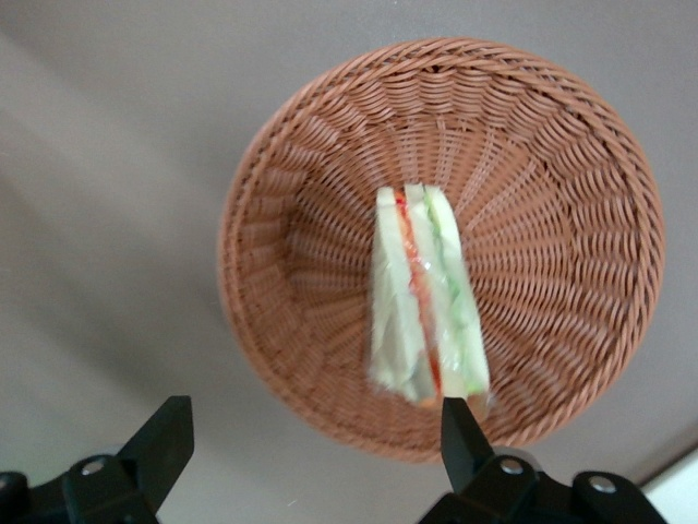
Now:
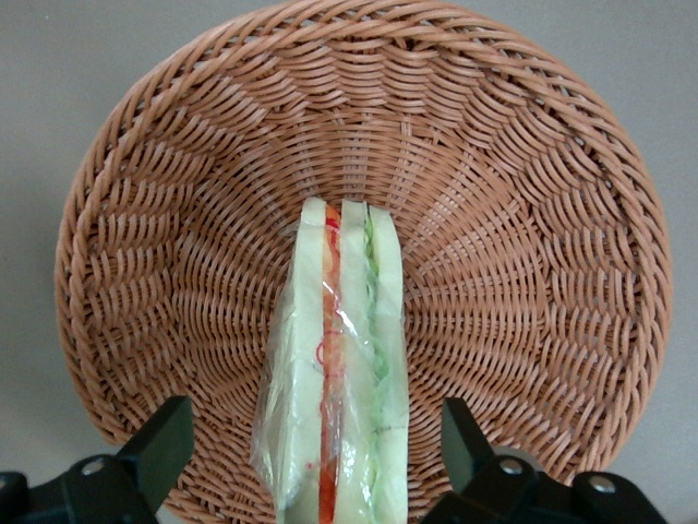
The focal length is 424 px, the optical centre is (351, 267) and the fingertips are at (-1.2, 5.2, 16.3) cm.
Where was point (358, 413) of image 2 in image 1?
[444, 319]
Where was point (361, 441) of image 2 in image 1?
[449, 337]
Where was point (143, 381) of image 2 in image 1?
[282, 341]
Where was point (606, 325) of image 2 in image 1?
[618, 241]
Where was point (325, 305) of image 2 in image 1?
[408, 256]
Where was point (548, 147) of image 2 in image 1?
[547, 118]
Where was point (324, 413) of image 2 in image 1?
[423, 321]
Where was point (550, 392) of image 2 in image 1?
[586, 302]
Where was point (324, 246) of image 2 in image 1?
[398, 218]
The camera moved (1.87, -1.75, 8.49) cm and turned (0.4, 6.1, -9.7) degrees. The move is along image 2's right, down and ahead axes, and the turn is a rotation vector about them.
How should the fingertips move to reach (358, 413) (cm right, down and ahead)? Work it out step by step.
Match in image 1: (444, 319)
Lens distortion: small
Without the rotation = (444, 319) rotated by (-0.4, -6.1, 9.7) degrees = (388, 332)
Disparity in y = 332 - 413 = -81 px
Pixels from centre = 332 - 267 = 65 px
Depth = (focal length · move down - pixels from centre · move ahead) / disparity = (424 · (-1.75) - 65 · 8.49) / (-81) = (-742 - 551.85) / (-81) = -1293.85 / (-81) = 16.0 cm
Right of the camera = (x - centre x) · depth / focal length = (358 - 351) · 16.0 / 424 = 0.3 cm
Down from the camera = (y - centre y) · depth / focal length = (413 - 267) · 16.0 / 424 = 5.5 cm
From the fingertips = (right, down, depth) - fingertips = (0.3, 5.5, 16.0) - (-1.2, 5.2, 16.3) = (1.5, 0.3, -0.3) cm
Between the fingers? yes
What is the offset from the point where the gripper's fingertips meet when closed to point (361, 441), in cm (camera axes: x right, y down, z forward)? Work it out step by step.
Match in image 1: (449, 337)
Lens distortion: small
Without the rotation = (449, 337) rotated by (-0.4, -6.1, 9.7) degrees = (390, 350)
Disparity in y = 350 - 441 = -91 px
Pixels from centre = 350 - 267 = 83 px
Depth = (focal length · move down - pixels from centre · move ahead) / disparity = (424 · (-1.75) - 83 · 8.49) / (-91) = (-742 - 704.67) / (-91) = -1446.67 / (-91) = 15.9 cm
Right of the camera = (x - centre x) · depth / focal length = (361 - 351) · 15.9 / 424 = 0.4 cm
Down from the camera = (y - centre y) · depth / focal length = (441 - 267) · 15.9 / 424 = 6.5 cm
From the fingertips = (right, down, depth) - fingertips = (0.4, 6.5, 15.9) - (-1.2, 5.2, 16.3) = (1.6, 1.3, -0.4) cm
Between the fingers? maybe
